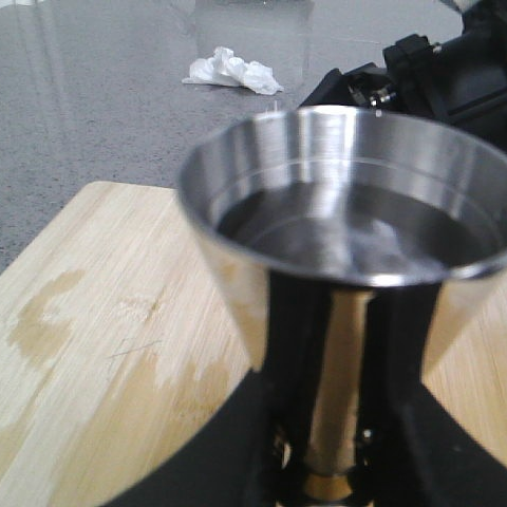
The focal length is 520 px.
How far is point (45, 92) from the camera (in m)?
0.46
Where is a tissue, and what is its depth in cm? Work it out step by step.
Position in the image: (223, 69)
Endpoints: (192, 63), (272, 74)
Apparent size = √((272 - 192)² + (74 - 63)²) = 81 px
Real size ≈ 7.9 cm
Depth = focal length × real size / apparent size = 520 × 7.9 / 81 = 50.7 cm
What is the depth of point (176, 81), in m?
0.51
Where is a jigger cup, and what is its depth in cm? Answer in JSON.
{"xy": [357, 229], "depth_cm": 9.2}
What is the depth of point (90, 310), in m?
0.22
